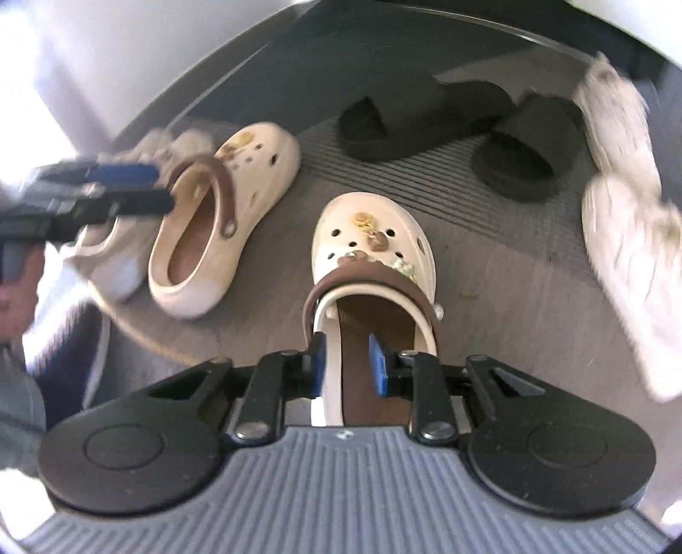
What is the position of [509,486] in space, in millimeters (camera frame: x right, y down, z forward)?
(27, 36, 39)

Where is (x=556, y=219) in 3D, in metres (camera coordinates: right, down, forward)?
(0.254, -0.065, 0.327)

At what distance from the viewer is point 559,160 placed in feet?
1.01

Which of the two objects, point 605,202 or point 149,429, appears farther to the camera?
point 605,202

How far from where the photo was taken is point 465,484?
4.3cm

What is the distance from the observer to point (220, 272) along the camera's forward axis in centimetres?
29.6

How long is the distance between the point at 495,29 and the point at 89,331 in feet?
3.57

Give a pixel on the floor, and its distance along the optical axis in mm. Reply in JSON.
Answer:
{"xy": [490, 263], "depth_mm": 310}

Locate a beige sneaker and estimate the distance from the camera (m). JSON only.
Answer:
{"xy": [123, 255], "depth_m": 0.301}

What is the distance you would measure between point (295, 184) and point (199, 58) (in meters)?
0.46

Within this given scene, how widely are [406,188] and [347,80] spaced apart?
0.965ft

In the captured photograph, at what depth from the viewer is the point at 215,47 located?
547 mm

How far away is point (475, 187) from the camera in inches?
14.19

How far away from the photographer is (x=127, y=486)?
35 millimetres

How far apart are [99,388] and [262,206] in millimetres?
312

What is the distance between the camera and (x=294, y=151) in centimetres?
36.6

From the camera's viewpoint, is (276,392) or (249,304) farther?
(249,304)

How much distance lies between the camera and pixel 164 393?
0.229 ft

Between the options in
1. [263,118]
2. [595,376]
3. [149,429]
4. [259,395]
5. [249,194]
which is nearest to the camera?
[149,429]
